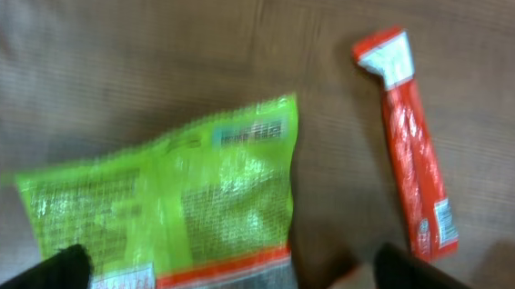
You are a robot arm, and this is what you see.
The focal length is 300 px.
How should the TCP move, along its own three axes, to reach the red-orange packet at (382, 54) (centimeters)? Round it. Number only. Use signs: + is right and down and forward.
9, -5, 12
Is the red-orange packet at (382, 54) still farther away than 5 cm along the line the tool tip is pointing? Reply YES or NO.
YES
